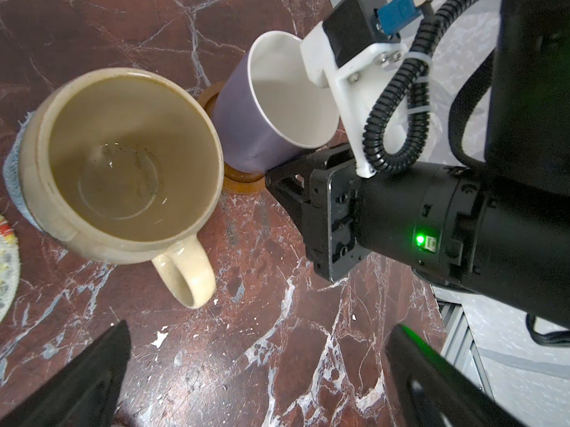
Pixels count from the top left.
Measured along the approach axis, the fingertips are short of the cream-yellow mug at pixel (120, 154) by 0.134 meters.
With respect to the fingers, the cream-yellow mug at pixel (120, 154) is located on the left.
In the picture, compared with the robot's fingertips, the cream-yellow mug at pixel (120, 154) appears higher.
